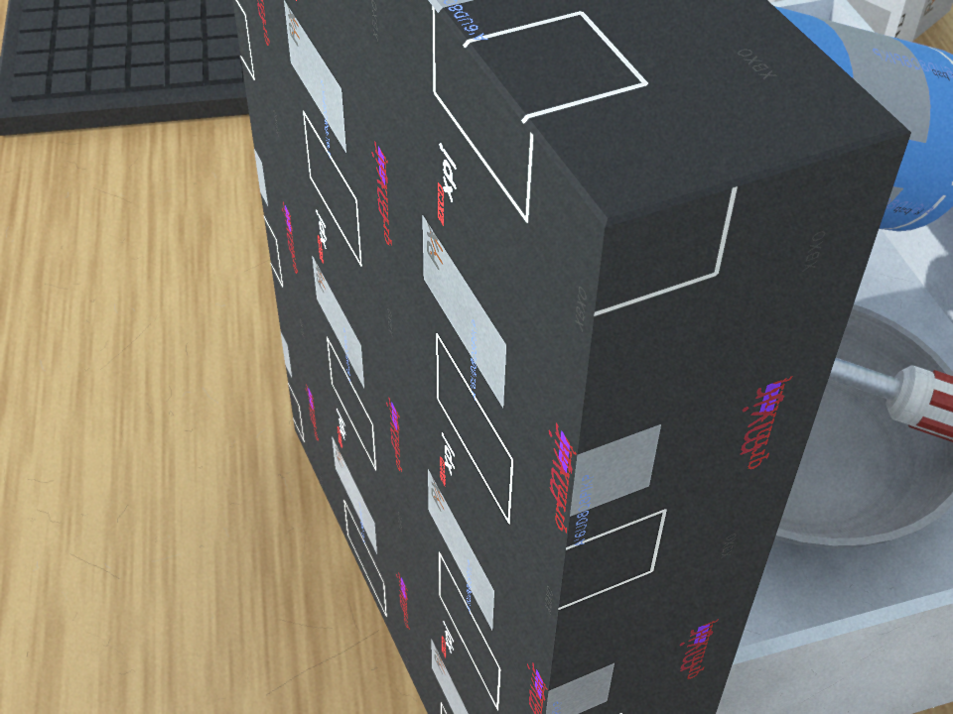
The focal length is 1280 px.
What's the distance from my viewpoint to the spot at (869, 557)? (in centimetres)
46.6 centimeters
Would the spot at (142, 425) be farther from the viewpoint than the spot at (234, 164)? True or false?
false
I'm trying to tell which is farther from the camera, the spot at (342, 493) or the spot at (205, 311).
the spot at (205, 311)
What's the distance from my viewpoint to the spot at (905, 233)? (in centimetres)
56.6 centimeters
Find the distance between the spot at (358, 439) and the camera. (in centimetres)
38.8 centimeters
